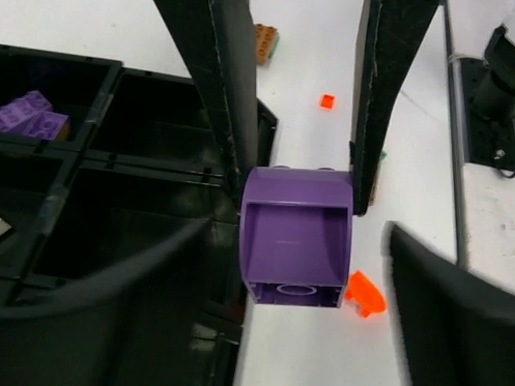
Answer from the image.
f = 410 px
Where's the purple brick seen at (x=49, y=125) relative to the claw, left or right?
Left.

How far would my fingertips travel in a straight line to get to the purple lego seen at (x=295, y=234)?
Roughly 2.6 centimetres.

In the direction the gripper is pointing, how far off is the small orange lego seen at (x=362, y=290)?
Roughly 9.8 centimetres.

For the small orange lego seen at (x=362, y=290), what's the left/right correction for the gripper?
5.5 centimetres right.

